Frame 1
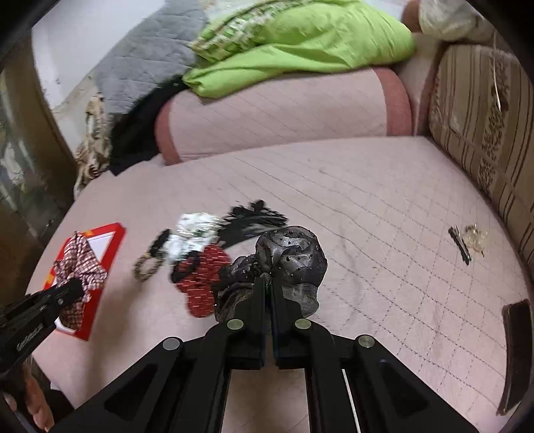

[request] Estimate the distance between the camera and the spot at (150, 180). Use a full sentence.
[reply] The spot at (150, 180) is at a depth of 538 mm.
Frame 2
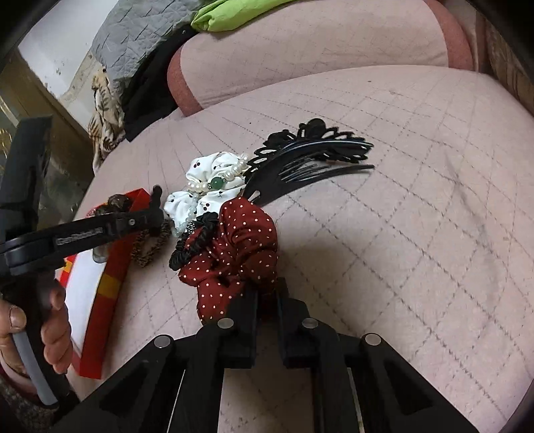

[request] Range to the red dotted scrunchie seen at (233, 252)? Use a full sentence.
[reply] The red dotted scrunchie seen at (233, 252) is at a depth of 129 mm.
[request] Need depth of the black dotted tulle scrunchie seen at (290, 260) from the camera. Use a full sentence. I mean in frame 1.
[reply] As far as I can tell, the black dotted tulle scrunchie seen at (290, 260) is 135 mm from the camera.
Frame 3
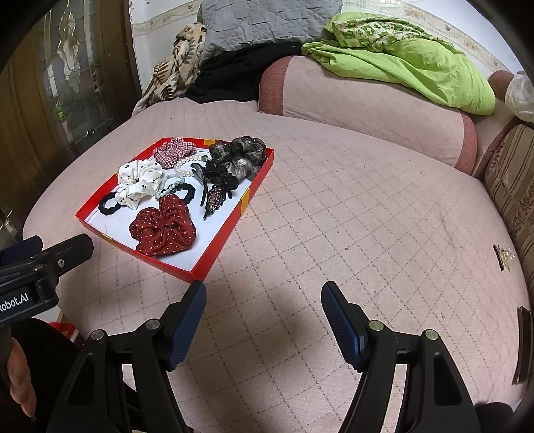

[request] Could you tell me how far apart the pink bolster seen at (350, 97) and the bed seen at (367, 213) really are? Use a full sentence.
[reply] Between the pink bolster seen at (350, 97) and the bed seen at (367, 213), the distance is 420 mm.
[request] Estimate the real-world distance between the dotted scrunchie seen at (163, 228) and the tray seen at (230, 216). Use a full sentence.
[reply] Taking depth into account, the dotted scrunchie seen at (163, 228) and the tray seen at (230, 216) are 80 mm apart.
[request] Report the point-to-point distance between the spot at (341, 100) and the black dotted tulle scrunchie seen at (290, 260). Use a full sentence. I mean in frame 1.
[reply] Between the spot at (341, 100) and the black dotted tulle scrunchie seen at (290, 260), the distance is 482 mm.
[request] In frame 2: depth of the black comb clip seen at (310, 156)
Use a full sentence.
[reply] Relative to the camera, the black comb clip seen at (310, 156) sits at a depth of 144 mm.
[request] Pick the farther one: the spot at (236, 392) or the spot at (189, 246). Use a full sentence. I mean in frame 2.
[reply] In terms of distance to the camera, between the spot at (236, 392) and the spot at (189, 246) the larger belongs to the spot at (189, 246).
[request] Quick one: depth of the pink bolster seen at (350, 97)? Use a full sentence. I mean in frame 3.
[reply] As far as I can tell, the pink bolster seen at (350, 97) is 469 mm from the camera.
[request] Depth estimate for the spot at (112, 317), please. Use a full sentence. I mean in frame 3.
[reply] The spot at (112, 317) appears at a camera distance of 171 mm.
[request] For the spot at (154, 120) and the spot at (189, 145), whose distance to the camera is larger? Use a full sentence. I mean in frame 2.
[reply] Between the spot at (154, 120) and the spot at (189, 145), the greater distance from the camera belongs to the spot at (154, 120).
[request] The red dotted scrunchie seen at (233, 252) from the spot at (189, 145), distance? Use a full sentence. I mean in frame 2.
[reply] The 3D distance between the red dotted scrunchie seen at (233, 252) and the spot at (189, 145) comes to 264 mm.
